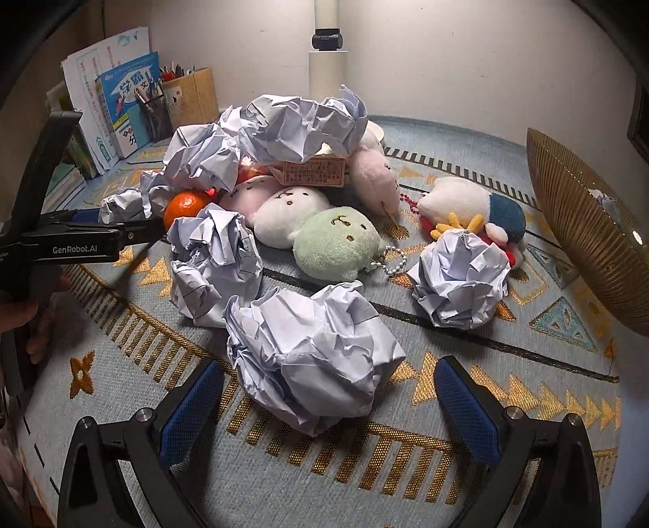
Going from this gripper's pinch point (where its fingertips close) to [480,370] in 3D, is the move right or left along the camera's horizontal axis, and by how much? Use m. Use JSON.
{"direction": "right", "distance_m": 0.081}

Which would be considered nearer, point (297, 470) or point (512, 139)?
point (297, 470)

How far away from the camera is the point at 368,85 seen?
28.4cm

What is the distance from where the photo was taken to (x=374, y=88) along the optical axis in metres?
0.284

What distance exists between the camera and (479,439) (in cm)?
6.3

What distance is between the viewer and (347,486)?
83 mm

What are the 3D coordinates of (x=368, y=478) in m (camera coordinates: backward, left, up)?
(-0.085, -0.019, -0.081)

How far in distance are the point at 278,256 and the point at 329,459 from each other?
0.117m

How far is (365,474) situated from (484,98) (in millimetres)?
402

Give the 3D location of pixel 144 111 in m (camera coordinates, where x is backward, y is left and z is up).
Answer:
(-0.336, 0.391, 0.380)

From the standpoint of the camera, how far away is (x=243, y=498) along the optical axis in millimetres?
78

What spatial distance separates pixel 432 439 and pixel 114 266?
0.852 ft

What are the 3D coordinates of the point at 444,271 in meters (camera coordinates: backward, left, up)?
(-0.110, -0.056, 0.008)

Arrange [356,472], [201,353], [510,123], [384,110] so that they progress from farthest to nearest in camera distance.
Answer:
[384,110], [510,123], [201,353], [356,472]

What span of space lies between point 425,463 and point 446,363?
0.155 feet

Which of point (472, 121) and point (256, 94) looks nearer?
point (472, 121)

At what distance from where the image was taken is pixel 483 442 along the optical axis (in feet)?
0.197

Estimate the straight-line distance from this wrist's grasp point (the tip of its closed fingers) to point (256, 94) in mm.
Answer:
501

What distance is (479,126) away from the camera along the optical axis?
247 mm

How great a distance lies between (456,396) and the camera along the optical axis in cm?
8.7

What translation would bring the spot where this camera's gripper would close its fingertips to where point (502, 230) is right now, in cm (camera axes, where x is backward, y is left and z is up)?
(-0.4, -11.5, 7.4)

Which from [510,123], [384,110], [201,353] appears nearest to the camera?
[201,353]

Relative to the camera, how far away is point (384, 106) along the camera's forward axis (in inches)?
11.86

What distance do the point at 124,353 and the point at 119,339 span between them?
1.3 cm

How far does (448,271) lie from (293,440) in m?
0.104

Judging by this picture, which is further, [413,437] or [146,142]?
[146,142]

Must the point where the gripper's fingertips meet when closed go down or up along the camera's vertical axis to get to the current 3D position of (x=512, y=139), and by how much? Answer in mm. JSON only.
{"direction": "up", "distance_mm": 240}
